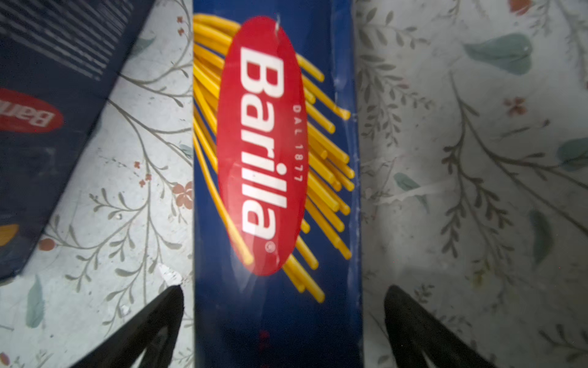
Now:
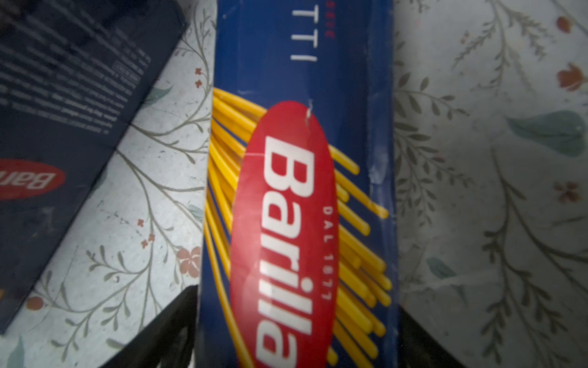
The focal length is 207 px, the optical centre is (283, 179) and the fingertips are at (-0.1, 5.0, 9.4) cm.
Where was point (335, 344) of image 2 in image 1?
[305, 218]
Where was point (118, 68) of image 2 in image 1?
[103, 12]
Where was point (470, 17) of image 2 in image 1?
out of view
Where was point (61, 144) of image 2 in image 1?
[57, 84]
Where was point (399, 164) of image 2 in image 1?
[368, 93]
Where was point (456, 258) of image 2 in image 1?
[419, 172]
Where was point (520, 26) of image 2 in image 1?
out of view
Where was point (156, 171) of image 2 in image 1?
[147, 117]
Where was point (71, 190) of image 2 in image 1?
[70, 134]
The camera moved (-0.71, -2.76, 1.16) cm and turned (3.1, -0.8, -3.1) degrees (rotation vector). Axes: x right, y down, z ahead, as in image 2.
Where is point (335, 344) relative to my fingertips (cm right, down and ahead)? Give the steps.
Match in image 1: (305, 218)
Lens distortion: small
Without the rotation = (305, 218) rotated by (-3.1, 0.8, 3.1) degrees = (306, 231)
Disparity in y = 231 - 344 = -113 px
Pixels from centre = 231 - 179 = 52 px
Depth = (focal length * move down - pixels from centre * move ahead) / disparity = (207 * (-2.76) - 52 * 1.16) / (-113) = (-571.32 - 60.32) / (-113) = -631.64 / (-113) = 5.6 cm
Right of the camera ~ 1.4 cm
Down from the camera ~ 4.2 cm
Offset = (right, down, depth) - fingertips = (1.4, 4.2, 5.6) - (-0.1, 5.0, 9.4) = (1.5, -0.8, -3.8) cm
Between the fingers? no
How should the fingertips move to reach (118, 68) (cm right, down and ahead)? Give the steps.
Match in image 1: (103, 12)
Lens distortion: small
Without the rotation = (103, 12) rotated by (-3.1, 0.8, 3.1) degrees = (124, 23)
Disparity in y = 23 - 68 = -45 px
Pixels from centre = 23 - 179 = -156 px
Depth = (focal length * move down - pixels from centre * move ahead) / disparity = (207 * (-2.76) - (-156) * 1.16) / (-45) = (-571.32 - (-180.96)) / (-45) = -390.36 / (-45) = 8.7 cm
Right of the camera ~ -6.9 cm
Down from the camera ~ -4.4 cm
Offset = (right, down, depth) - fingertips = (-6.9, -4.4, 8.7) - (-0.1, 5.0, 9.4) = (-6.8, -9.4, -0.7) cm
Between the fingers? no
